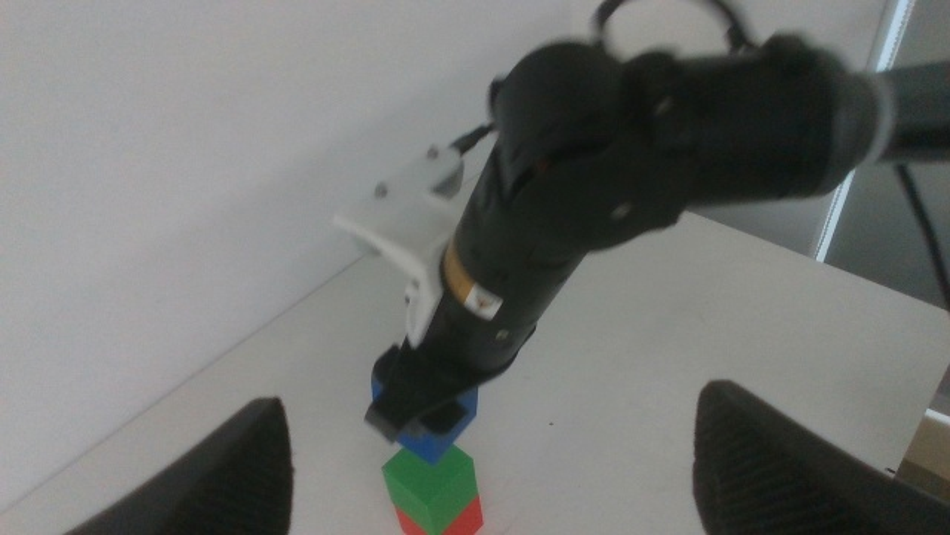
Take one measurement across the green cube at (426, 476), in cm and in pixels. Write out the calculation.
True size ≈ 6.5 cm
Opposite edges: (401, 452), (462, 509)
Apparent size = √((462 − 401)² + (509 − 452)²) = 83 px
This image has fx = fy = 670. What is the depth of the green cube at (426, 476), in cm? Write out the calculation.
Depth = focal length × true size ÷ apparent size = 670 × 6.5 ÷ 83 = 52.5 cm
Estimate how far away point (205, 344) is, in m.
0.74
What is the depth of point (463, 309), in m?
0.31
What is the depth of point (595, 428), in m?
0.65
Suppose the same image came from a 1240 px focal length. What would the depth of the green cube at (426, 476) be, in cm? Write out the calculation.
Depth = focal length × true size ÷ apparent size = 1240 × 6.5 ÷ 83 = 97.1 cm
